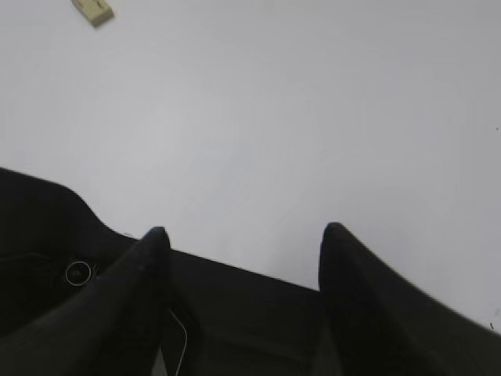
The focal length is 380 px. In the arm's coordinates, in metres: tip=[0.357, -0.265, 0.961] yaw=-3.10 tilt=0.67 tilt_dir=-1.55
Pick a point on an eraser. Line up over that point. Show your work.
Eraser: pixel (96, 11)
Where the gripper would land: (239, 263)
Offset right in the image ≈ -0.119 m
Offset up in the image ≈ 0.205 m
Image right, in the arm's axes = (cos(yaw), sin(yaw)) = (cos(-3.10), sin(-3.10)) = (-0.999, -0.042)
Image up, in the arm's axes = (-sin(yaw), cos(yaw)) = (0.042, -0.999)
Move = offset right × image right + offset up × image up = -0.119 × (-0.999, -0.042) + 0.205 × (0.042, -0.999) = (0.127, -0.200) m
Goal = tip + move = (0.357, -0.265) + (0.127, -0.200) = (0.484, -0.465) m
Distance to move = √(0.127² + (-0.200)²) = 0.237 m
Already lined up (within 0.02 m)? 0.237 ≥ 0.02, so no
